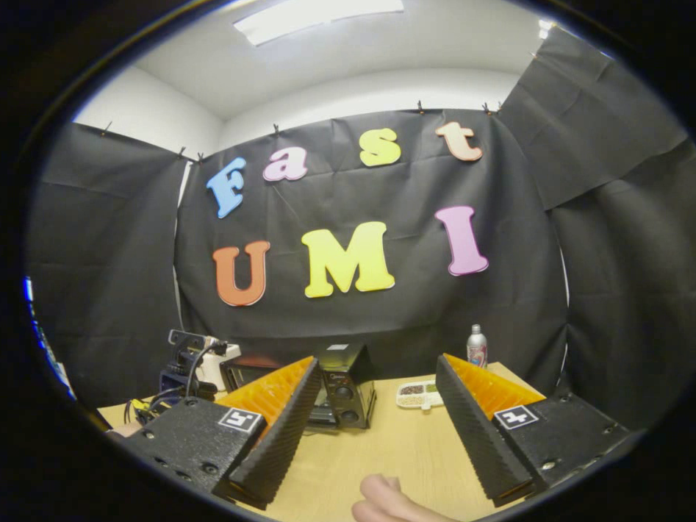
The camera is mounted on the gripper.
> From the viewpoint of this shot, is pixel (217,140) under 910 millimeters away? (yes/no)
No.
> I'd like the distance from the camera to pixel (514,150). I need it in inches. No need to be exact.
Around 31 inches.
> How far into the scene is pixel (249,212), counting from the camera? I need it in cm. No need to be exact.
That's 99 centimeters.
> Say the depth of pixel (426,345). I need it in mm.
Pixel (426,345) sits about 745 millimeters away.
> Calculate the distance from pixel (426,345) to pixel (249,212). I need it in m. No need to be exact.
~0.96 meters
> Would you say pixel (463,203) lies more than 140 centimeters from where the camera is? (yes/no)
No.
